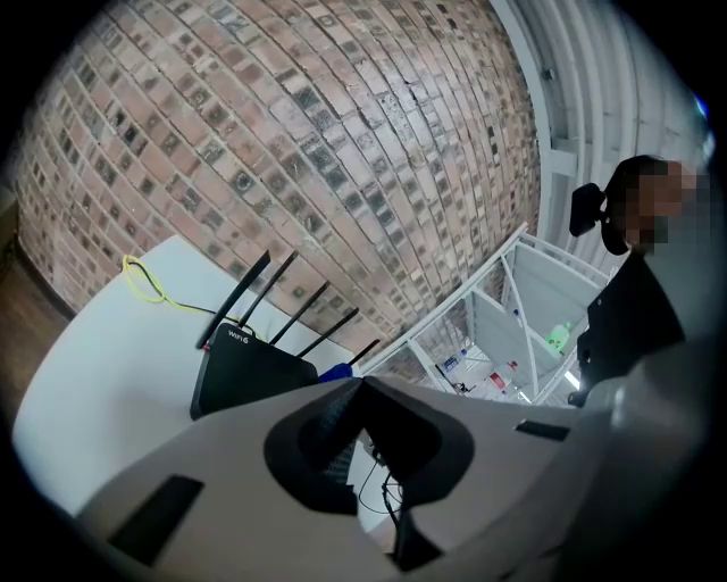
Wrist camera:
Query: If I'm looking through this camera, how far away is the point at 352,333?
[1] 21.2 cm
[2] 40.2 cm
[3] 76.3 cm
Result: [3] 76.3 cm
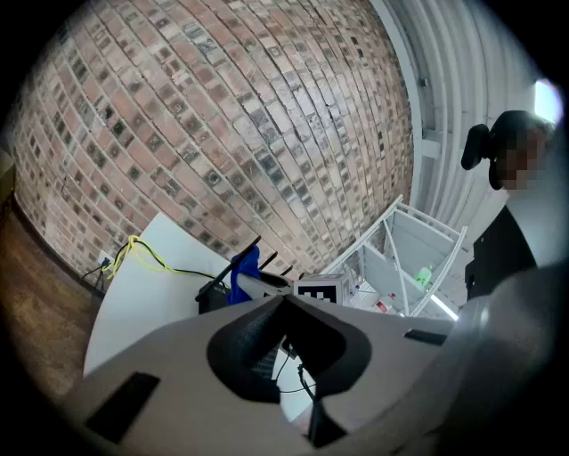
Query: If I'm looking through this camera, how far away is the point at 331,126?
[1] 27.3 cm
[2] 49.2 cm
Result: [2] 49.2 cm
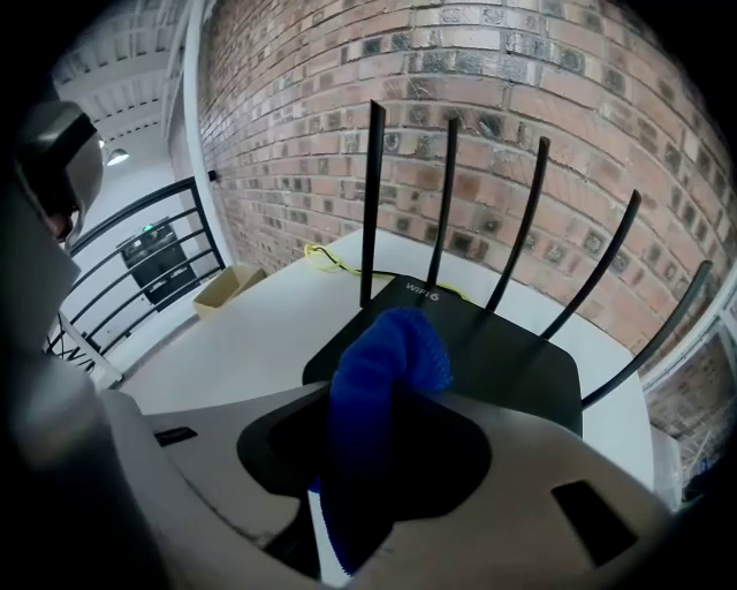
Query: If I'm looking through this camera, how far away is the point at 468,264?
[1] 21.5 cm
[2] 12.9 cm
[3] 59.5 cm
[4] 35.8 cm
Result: [4] 35.8 cm
